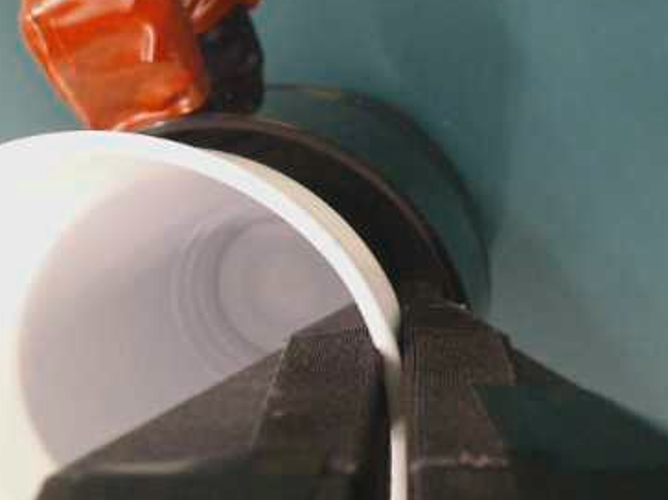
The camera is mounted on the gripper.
1. What's the depth of pixel <619, 217> in this frame?
Options: 0.22 meters | 0.44 meters
0.22 meters
2. What's the depth of pixel <661, 374> in this frame?
Options: 0.23 meters | 0.11 meters | 0.06 meters | 0.45 meters
0.23 meters
3. What's the depth of pixel <227, 39> in this frame?
Options: 0.09 meters | 0.37 meters | 0.04 meters | 0.18 meters
0.18 meters
